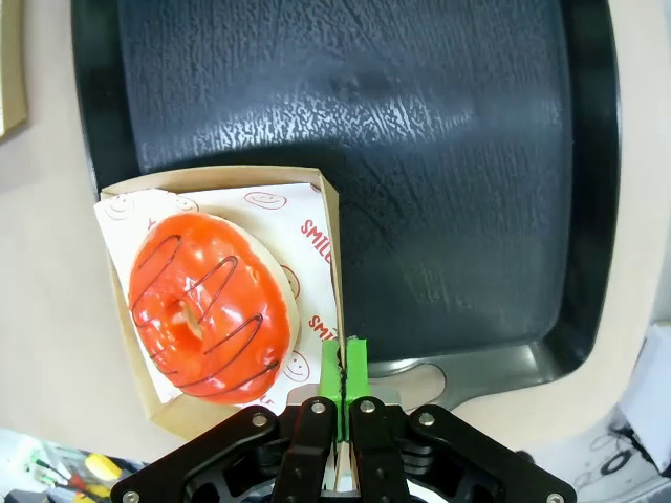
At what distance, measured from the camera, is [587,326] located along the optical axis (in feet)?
0.670

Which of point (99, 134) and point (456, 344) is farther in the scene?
point (456, 344)

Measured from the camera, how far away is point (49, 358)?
0.270 metres

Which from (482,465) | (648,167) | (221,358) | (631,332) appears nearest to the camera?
(482,465)

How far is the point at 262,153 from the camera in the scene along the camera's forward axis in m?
0.192

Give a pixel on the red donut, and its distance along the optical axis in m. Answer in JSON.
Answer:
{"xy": [208, 311], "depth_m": 0.136}

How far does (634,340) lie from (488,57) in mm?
247

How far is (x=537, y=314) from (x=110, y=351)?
0.314 m

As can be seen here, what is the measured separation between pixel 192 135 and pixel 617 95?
22.9cm

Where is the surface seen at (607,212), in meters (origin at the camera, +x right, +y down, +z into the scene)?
(0.152, -0.026, 0.174)

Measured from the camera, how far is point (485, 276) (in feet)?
0.702

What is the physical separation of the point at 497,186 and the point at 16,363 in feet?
1.471

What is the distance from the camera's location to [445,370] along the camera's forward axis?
0.766 ft

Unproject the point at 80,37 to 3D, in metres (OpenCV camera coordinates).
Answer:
(-0.139, -0.121, 0.147)

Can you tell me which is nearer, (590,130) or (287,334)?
(287,334)

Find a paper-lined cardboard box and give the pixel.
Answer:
(332, 224)

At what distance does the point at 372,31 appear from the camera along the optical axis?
0.166 meters

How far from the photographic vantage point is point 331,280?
15.1 centimetres

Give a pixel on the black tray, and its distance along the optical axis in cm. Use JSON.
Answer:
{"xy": [440, 157], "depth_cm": 18.9}

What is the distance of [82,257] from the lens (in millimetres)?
229
